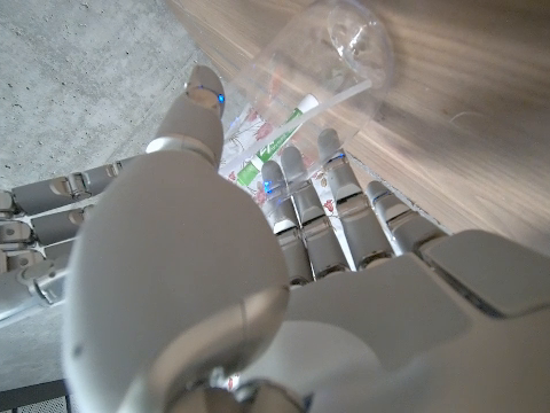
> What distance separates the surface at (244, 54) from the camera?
37.4 centimeters
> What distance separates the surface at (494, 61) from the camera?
8.9 centimeters
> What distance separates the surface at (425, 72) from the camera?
11.9 centimeters
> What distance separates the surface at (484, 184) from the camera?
14.6 centimeters
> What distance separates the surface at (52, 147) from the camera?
69.7 centimeters
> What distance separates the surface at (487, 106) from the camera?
10.5 centimeters
